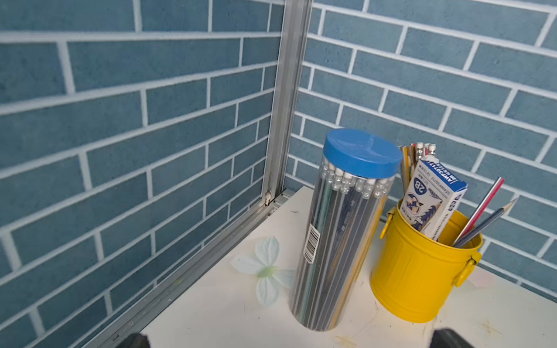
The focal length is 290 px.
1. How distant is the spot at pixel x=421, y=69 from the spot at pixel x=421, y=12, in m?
0.069 m
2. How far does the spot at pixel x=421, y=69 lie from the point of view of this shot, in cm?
40.4 cm
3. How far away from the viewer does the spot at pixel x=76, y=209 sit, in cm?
27.3 cm
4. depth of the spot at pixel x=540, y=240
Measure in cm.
40.8 cm
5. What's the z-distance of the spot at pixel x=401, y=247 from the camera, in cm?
33.6 cm
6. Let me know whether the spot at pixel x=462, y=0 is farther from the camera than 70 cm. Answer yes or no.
no
